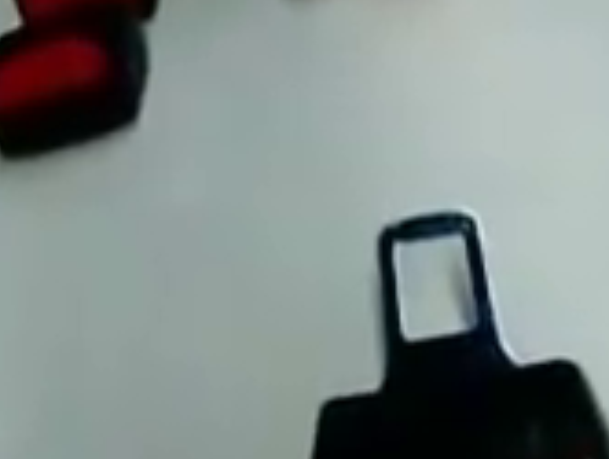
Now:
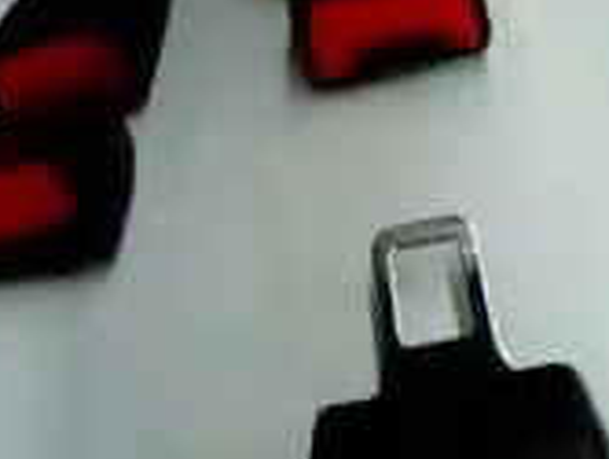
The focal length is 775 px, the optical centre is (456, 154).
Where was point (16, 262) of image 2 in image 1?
[53, 128]
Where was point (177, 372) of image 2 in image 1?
[195, 189]
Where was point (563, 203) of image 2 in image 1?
[504, 41]
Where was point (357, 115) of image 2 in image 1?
[334, 1]
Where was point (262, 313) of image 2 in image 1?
[265, 139]
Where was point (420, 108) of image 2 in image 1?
out of view
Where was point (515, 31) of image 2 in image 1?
out of view
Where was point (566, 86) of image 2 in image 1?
out of view
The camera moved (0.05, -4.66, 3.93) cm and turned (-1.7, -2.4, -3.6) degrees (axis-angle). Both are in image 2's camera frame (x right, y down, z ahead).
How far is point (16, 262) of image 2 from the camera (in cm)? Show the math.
In image 1: (53, 128)
Lens distortion: too large to triangulate
Depth by eye ≈ 16.2 cm
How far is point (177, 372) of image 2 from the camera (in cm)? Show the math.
In image 1: (195, 189)
Lens distortion: too large to triangulate
Depth by eye ≈ 15.1 cm
